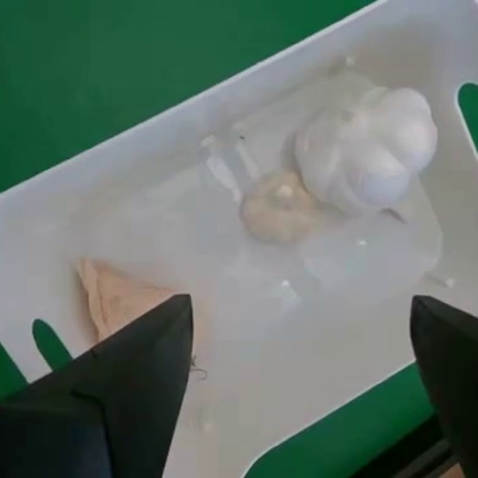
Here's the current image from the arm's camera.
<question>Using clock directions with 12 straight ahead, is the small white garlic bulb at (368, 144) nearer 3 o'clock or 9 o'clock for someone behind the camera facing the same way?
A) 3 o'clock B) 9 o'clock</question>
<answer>A)</answer>
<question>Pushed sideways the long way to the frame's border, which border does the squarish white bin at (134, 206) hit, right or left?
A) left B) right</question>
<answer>B)</answer>
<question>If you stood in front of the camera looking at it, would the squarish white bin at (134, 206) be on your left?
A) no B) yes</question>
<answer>A)</answer>
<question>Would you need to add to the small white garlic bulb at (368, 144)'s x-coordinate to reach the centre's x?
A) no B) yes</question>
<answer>A)</answer>
